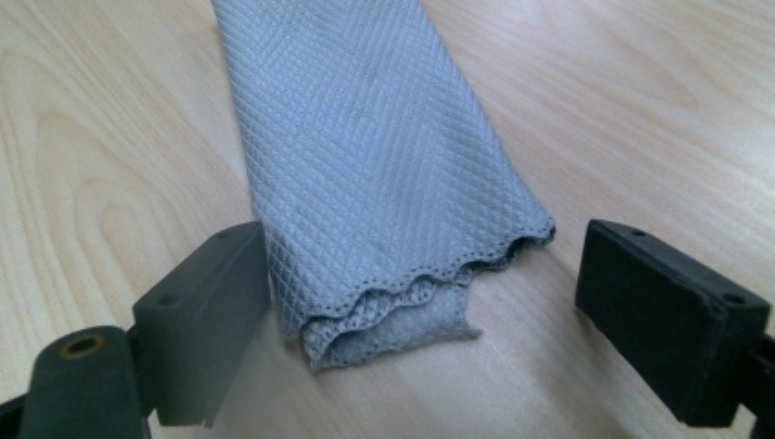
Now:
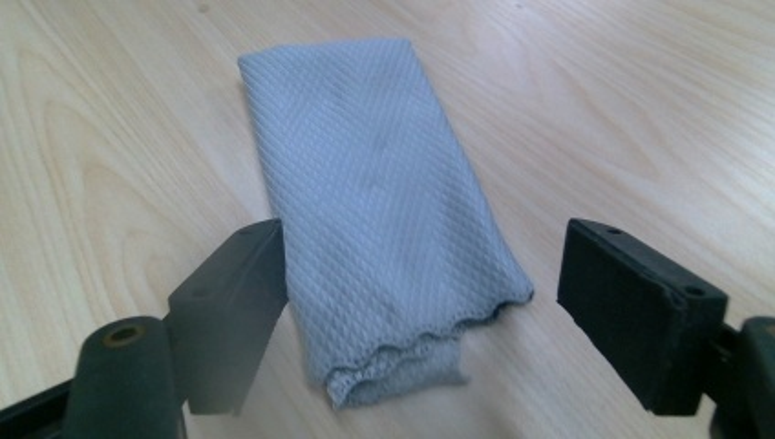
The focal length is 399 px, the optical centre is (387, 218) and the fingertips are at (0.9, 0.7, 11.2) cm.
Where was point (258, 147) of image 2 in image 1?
[230, 82]
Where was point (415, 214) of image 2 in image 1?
[410, 146]
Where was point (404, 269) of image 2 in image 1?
[397, 205]
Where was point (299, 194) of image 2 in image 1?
[274, 125]
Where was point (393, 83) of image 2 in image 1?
[385, 12]
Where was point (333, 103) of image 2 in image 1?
[316, 34]
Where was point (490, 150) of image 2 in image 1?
[497, 83]
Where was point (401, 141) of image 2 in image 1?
[393, 71]
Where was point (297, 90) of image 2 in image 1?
[275, 22]
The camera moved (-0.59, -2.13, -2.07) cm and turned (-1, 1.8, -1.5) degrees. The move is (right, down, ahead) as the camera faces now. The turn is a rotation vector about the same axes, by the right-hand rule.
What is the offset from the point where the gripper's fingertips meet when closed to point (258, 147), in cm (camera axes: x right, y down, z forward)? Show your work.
Same point in image 1: (230, 82)
Lens distortion: small
Corrected for the turn = (230, 82) rotated by (1, -1.8, 1.5) degrees = (218, 68)
Shift in y = 68 − 147 = -79 px
Pixels from centre = 68 − 218 = -150 px
Depth = (focal length × move down − pixels from centre × move ahead) ÷ shift = (399 × (-2.13) − (-150) × (-2.07)) ÷ (-79) = (-849.87 − 310.5) ÷ (-79) = -1160.37 ÷ (-79) = 14.7 cm
Right of the camera = (x − centre x) × depth ÷ focal length = (258 − 387) × 14.7 ÷ 399 = -4.8 cm
Down from the camera = (y − centre y) × depth ÷ focal length = (147 − 218) × 14.7 ÷ 399 = -2.6 cm
Offset = (right, down, depth) − fingertips = (-4.8, -2.6, 14.7) − (0.9, 0.7, 11.2) = (-5.7, -3.3, 3.5) cm
If I closed now, would that point be between the fingertips? no
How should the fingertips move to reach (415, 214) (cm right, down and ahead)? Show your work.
Same point in image 1: (410, 146)
Lens distortion: small
Corrected for the turn = (410, 146) rotated by (1, -1.8, 1.5) degrees = (399, 139)
Shift in y = 139 − 214 = -75 px
Pixels from centre = 139 − 218 = -79 px
Depth = (focal length × move down − pixels from centre × move ahead) ÷ shift = (399 × (-2.13) − (-79) × (-2.07)) ÷ (-75) = (-849.87 − 163.53) ÷ (-75) = -1013.4 ÷ (-75) = 13.5 cm
Right of the camera = (x − centre x) × depth ÷ focal length = (415 − 387) × 13.5 ÷ 399 = 0.9 cm
Down from the camera = (y − centre y) × depth ÷ focal length = (214 − 218) × 13.5 ÷ 399 = -0.1 cm
Offset = (right, down, depth) − fingertips = (0.9, -0.1, 13.5) − (0.9, 0.7, 11.2) = (0.0, -0.8, 2.3) cm
If I closed now, would that point be between the fingertips? no
